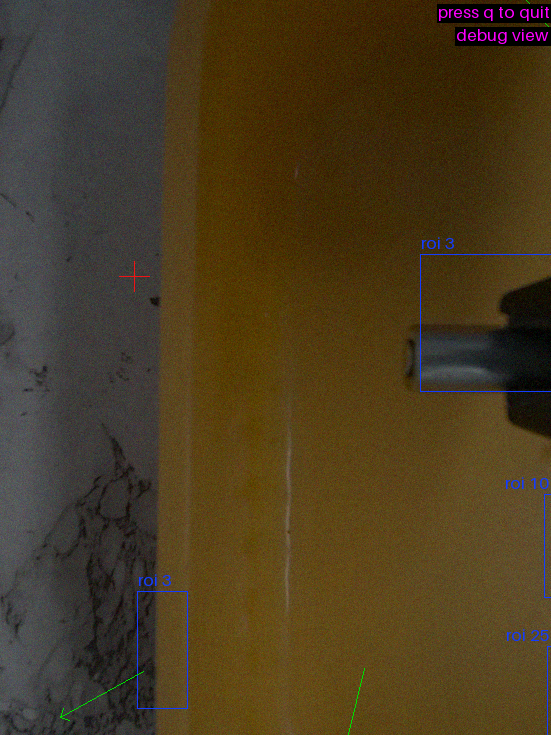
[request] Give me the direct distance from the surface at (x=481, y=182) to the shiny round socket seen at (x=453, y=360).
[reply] 0.076 m
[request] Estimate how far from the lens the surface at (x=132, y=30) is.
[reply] 0.158 m
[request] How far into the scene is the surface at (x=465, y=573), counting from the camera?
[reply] 0.155 m
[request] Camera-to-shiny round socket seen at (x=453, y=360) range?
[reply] 0.092 m
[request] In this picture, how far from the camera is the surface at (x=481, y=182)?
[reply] 0.148 m
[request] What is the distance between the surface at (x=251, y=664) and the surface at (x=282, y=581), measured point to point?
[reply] 0.021 m
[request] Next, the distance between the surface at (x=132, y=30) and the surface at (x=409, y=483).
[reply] 0.148 m
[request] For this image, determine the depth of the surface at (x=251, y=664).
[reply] 0.145 m
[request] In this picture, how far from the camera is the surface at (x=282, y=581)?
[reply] 0.153 m
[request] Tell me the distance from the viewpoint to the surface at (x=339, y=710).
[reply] 0.157 m
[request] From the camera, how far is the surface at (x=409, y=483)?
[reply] 0.154 m
